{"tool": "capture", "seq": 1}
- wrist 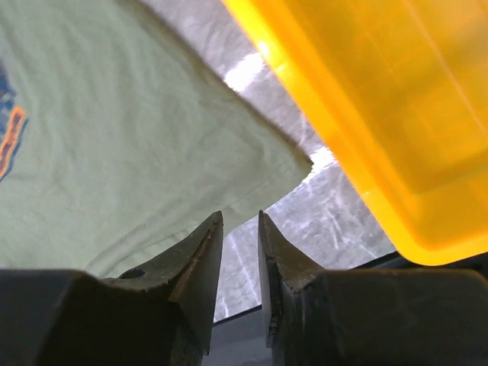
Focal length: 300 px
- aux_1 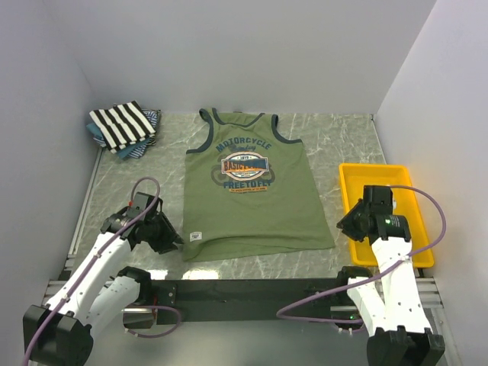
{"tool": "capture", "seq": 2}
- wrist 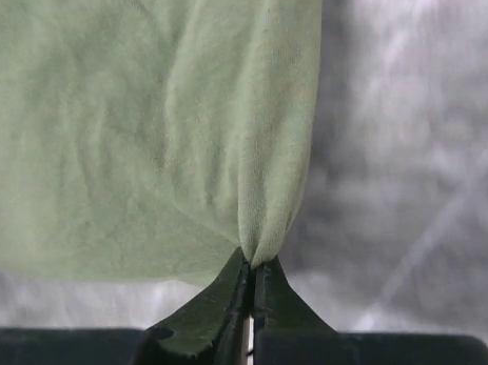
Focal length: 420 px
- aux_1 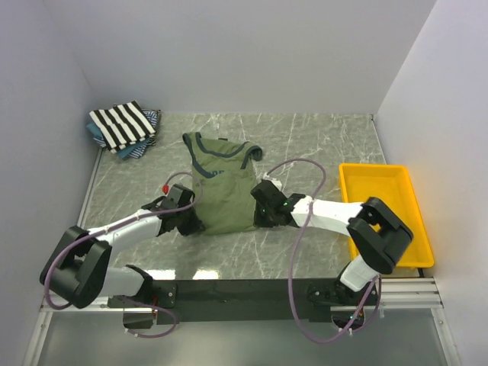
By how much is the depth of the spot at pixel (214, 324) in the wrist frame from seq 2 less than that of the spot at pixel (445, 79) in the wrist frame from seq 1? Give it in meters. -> 0.102 m
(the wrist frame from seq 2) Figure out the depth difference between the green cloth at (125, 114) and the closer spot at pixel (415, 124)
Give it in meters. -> Approx. 0.036 m
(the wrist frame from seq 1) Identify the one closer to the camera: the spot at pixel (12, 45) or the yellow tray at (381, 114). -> The yellow tray at (381, 114)
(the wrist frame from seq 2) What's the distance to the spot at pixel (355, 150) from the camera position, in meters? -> Approx. 0.133 m
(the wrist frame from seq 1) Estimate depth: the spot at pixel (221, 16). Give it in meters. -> Approx. 0.211 m
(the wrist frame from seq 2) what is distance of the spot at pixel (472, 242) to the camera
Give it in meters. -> Approx. 0.128 m
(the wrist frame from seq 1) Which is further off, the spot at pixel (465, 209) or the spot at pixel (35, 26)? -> The spot at pixel (35, 26)
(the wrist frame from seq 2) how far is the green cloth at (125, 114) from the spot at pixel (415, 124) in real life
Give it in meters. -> Approx. 0.103 m
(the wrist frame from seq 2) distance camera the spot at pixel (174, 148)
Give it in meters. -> Approx. 0.154 m
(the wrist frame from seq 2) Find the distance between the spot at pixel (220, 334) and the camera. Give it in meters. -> Approx. 0.074 m
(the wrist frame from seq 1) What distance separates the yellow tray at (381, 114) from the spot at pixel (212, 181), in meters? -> Approx. 0.150 m
